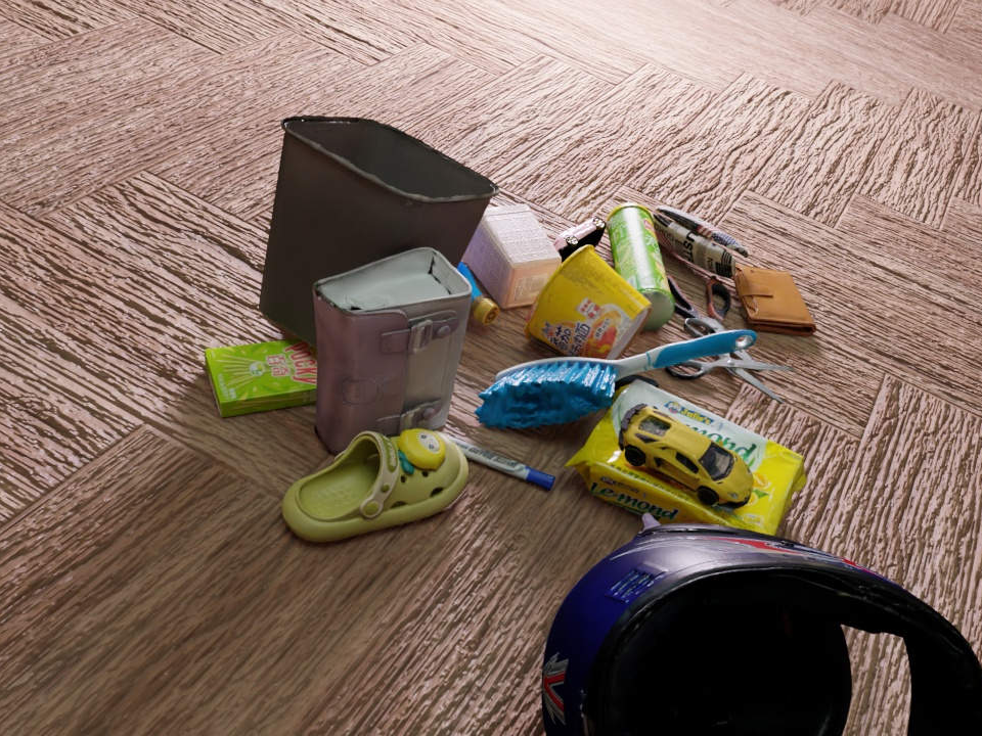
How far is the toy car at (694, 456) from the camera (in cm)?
97.9
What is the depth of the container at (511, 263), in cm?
123.9
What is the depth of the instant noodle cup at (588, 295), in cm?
116.1
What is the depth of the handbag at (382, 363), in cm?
96.0
